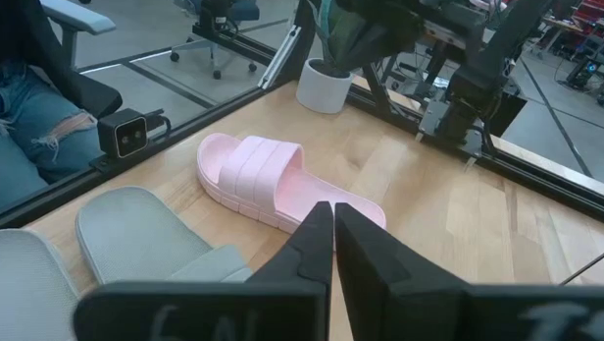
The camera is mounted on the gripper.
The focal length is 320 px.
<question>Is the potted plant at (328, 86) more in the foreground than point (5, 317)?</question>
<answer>no</answer>
